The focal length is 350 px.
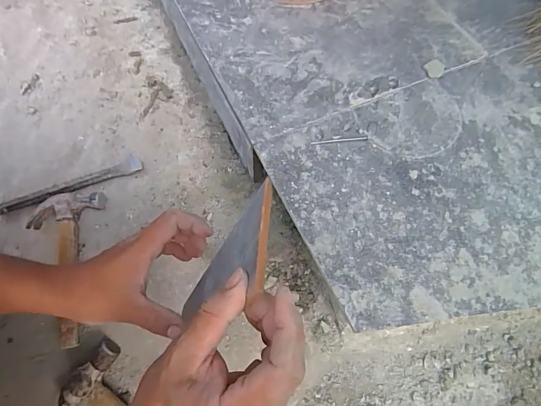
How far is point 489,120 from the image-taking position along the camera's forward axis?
483 mm

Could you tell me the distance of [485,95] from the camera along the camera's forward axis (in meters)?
0.507

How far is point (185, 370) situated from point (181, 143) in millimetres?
460

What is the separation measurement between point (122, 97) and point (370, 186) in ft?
1.567

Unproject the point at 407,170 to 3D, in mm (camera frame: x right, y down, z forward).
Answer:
(177, -42, 445)

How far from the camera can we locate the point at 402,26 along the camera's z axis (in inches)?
22.52

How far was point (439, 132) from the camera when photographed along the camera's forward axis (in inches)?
18.62

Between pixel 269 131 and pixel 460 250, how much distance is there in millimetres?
277

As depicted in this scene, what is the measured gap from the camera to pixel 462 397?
0.499 metres

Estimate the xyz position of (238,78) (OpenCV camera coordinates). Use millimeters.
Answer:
(-47, -184, 522)

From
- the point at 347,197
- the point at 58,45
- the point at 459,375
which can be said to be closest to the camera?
the point at 347,197

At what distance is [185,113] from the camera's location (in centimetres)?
62.8

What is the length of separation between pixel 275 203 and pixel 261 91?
0.542 feet

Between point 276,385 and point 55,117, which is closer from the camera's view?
point 276,385

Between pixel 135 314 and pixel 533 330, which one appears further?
pixel 533 330

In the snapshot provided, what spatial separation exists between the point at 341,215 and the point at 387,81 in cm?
23.8

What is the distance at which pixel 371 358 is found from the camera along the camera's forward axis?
504 millimetres

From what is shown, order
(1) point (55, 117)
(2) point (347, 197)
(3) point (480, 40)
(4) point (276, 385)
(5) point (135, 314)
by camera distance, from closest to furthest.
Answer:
(4) point (276, 385)
(5) point (135, 314)
(2) point (347, 197)
(3) point (480, 40)
(1) point (55, 117)

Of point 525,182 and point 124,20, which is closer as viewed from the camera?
point 525,182

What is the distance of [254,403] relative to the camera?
0.171 m

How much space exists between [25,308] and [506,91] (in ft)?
2.105

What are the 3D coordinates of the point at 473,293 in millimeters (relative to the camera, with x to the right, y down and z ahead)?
(221, 98, 375)

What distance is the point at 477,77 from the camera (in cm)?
52.4
